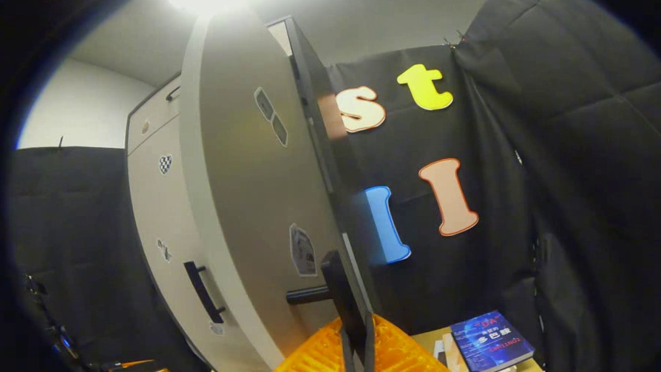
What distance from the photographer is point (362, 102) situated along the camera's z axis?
911 millimetres

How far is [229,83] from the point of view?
13.5 centimetres

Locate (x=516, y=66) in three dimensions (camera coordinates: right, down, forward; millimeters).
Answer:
(568, -479, 499)

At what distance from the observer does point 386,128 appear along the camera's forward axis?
2.926 feet

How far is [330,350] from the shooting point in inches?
3.34

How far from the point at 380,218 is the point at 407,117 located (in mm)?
471

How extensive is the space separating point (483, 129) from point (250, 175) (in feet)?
3.201

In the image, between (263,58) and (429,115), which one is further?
(429,115)

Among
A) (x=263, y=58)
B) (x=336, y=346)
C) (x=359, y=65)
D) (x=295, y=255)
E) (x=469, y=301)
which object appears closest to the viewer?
(x=336, y=346)

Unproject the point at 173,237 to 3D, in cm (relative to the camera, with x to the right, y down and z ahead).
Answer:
(-32.0, 10.2, 39.1)

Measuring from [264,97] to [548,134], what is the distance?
0.764 m

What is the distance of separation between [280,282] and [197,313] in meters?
0.427

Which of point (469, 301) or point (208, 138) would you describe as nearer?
point (208, 138)

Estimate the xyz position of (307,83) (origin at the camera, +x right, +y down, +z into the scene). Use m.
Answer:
(-0.039, -0.182, 0.342)

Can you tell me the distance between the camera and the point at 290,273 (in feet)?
0.449

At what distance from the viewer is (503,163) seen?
749 millimetres

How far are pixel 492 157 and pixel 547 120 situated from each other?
34.1 centimetres

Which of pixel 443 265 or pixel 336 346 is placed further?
pixel 443 265

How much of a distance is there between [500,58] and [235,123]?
90.8cm

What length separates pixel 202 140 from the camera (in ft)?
0.320

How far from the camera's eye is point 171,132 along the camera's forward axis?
41.9 centimetres

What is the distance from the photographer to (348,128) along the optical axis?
0.895 meters

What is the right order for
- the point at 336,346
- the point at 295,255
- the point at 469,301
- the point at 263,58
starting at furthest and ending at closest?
the point at 469,301 → the point at 263,58 → the point at 295,255 → the point at 336,346
